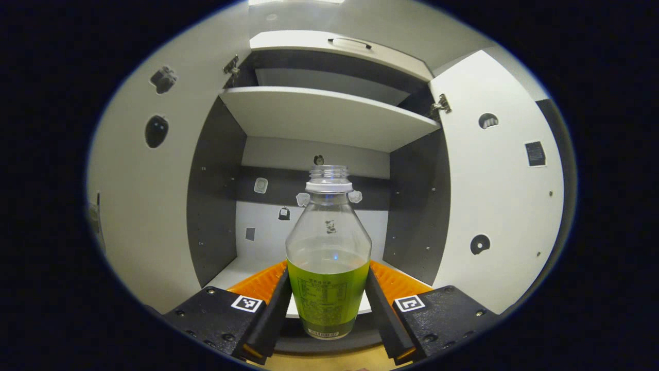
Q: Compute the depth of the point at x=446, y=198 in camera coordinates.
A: 11.2 inches.
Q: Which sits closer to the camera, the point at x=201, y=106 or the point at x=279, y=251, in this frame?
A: The point at x=201, y=106.
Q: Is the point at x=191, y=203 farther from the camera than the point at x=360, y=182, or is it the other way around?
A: The point at x=360, y=182.
